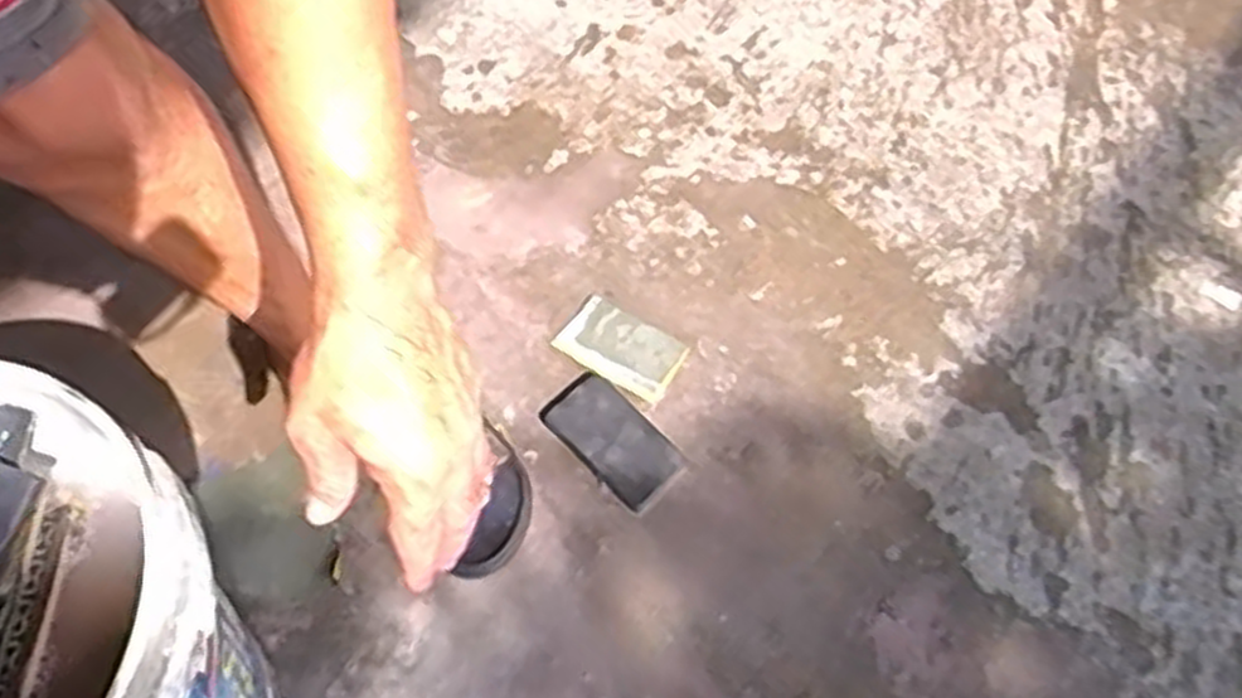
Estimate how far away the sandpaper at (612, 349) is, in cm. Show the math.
Endpoints: (571, 319), (674, 377)
Physical size ≈ 11.4 cm
Size in pixels = √((674 - 571)² + (377 - 319)²) = 118 px
Focal length ≈ 990 px
Depth = focal length × physical size / size in pixels = 990 × 11.4 / 118 = 95.6 cm
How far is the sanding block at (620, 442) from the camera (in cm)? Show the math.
Endpoints: (563, 389), (663, 489)
Physical size ≈ 12.7 cm
Size in pixels = √((663 - 563)² + (489 - 389)²) = 141 px
Depth = focal length × physical size / size in pixels = 990 × 12.7 / 141 = 89.2 cm
